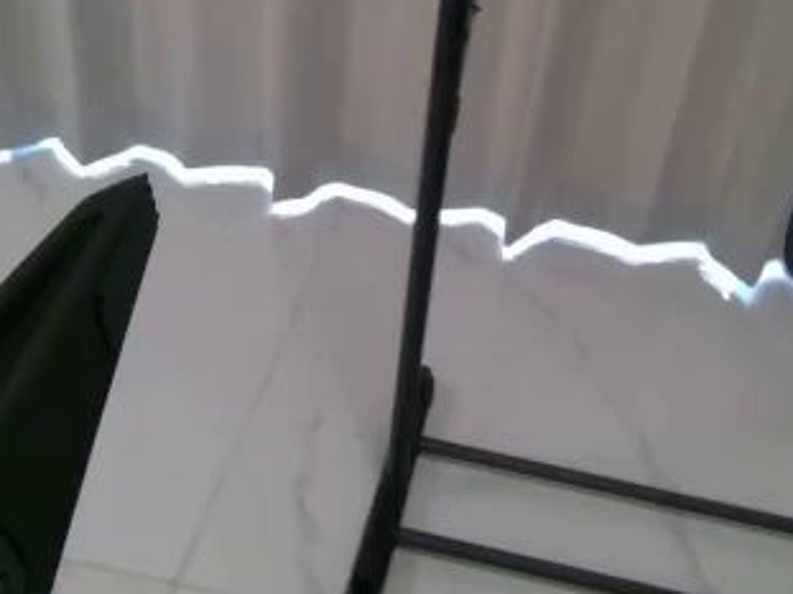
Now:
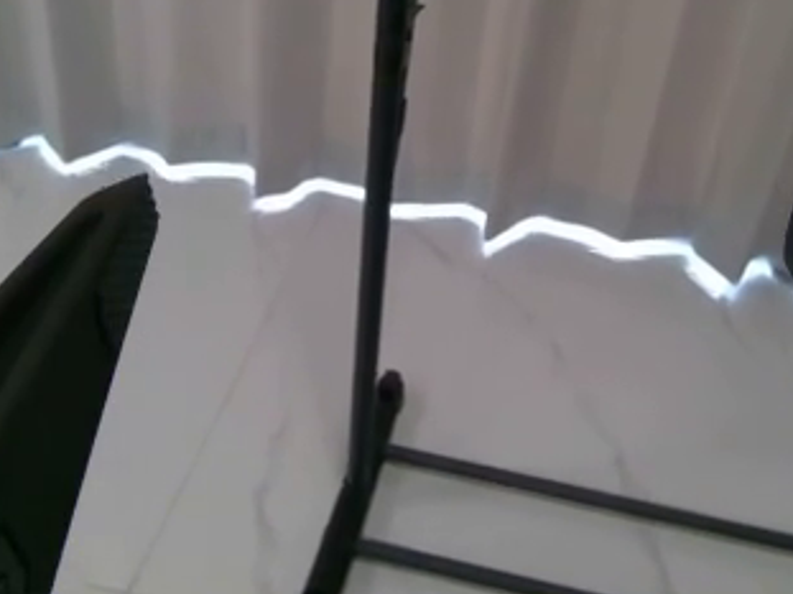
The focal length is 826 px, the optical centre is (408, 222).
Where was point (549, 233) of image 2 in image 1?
[567, 237]
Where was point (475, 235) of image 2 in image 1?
[494, 240]
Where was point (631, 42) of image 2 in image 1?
[650, 47]
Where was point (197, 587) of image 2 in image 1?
[243, 577]
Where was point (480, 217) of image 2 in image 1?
[499, 222]
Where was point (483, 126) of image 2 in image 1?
[503, 129]
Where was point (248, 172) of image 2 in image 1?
[266, 176]
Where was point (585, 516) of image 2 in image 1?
[617, 508]
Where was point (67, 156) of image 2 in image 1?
[84, 159]
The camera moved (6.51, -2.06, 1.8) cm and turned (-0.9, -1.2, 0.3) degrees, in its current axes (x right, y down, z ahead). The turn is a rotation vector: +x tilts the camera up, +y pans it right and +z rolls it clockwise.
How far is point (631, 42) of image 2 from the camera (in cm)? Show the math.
In image 1: (650, 47)
Lens distortion: small
Corrected for the turn = (650, 47) rotated by (0.9, 1.2, -0.3) degrees = (669, 31)
Disparity in x = 669 − 631 = 38 px
Pixels from centre = 669 − 408 = 261 px
Depth = (focal length × move right − pixels from centre × move ahead) ÷ disparity = (826 × 6.51 − 261 × 1.8) ÷ 38 = (5377.26 − 469.8) ÷ 38 = 4907.46 ÷ 38 = 129.1 cm
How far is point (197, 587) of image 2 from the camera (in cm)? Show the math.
In image 1: (243, 577)
Lens distortion: small
Corrected for the turn = (243, 577) rotated by (0.9, 1.2, -0.3) degrees = (264, 561)
Disparity in x = 264 − 197 = 67 px
Pixels from centre = 264 − 408 = -144 px
Depth = (focal length × move right − pixels from centre × move ahead) ÷ disparity = (826 × 6.51 − (-144) × 1.8) ÷ 67 = (5377.26 − (-259.2)) ÷ 67 = 5636.46 ÷ 67 = 84.1 cm
